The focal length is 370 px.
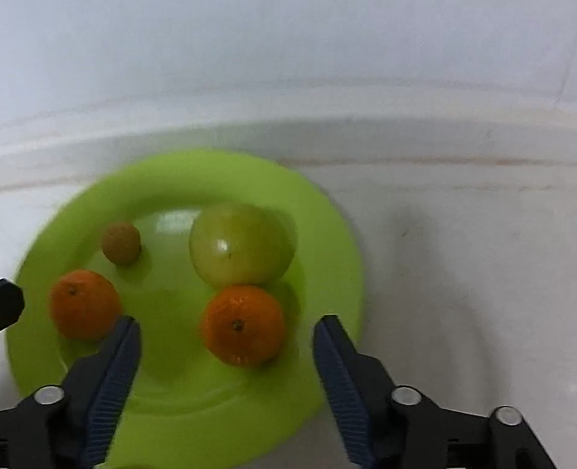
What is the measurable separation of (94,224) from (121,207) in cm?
2.3

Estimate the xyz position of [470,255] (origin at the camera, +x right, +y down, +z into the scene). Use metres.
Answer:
(0.123, 0.014, 0.231)

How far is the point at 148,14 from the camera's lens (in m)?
0.20

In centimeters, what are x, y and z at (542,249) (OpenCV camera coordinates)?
(19.0, 1.2, 23.1)

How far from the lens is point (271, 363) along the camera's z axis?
7.12 inches

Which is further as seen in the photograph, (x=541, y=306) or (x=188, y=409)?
(x=541, y=306)

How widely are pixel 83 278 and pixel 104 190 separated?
3.61 inches

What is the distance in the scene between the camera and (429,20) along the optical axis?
206 mm

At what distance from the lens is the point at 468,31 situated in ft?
0.69

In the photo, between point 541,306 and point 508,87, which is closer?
point 541,306

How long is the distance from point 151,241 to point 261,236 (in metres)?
0.09

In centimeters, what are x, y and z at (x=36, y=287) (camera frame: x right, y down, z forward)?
(-16.1, 3.7, 20.0)

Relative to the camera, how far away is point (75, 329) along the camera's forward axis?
0.568 ft

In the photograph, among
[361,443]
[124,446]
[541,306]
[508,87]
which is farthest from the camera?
[508,87]

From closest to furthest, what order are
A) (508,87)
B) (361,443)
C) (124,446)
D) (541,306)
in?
(361,443) < (124,446) < (541,306) < (508,87)

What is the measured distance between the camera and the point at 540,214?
25.0 centimetres

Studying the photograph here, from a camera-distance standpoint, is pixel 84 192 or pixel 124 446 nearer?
pixel 124 446

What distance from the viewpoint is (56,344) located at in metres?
0.18

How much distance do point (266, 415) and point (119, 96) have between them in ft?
0.77

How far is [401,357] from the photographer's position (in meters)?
0.19

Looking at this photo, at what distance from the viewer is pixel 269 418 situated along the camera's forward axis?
159mm

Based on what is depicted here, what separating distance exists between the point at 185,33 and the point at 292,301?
0.586ft

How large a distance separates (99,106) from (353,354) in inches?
9.96
